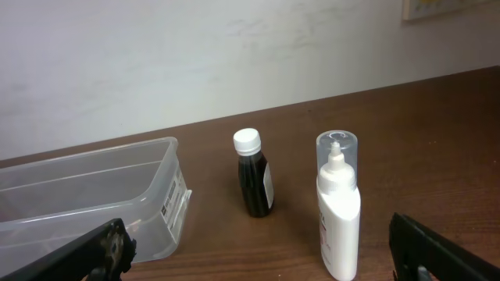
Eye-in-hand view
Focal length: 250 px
Measured from the camera, the farther of the container located at (65,193) and the bottle located at (254,172) is the container.
